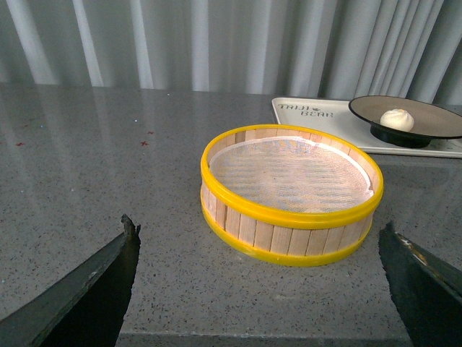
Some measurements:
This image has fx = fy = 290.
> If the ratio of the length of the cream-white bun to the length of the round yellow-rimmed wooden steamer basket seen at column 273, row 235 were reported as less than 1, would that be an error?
No
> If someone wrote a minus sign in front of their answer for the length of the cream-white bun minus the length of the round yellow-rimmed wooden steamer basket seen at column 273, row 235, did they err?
No
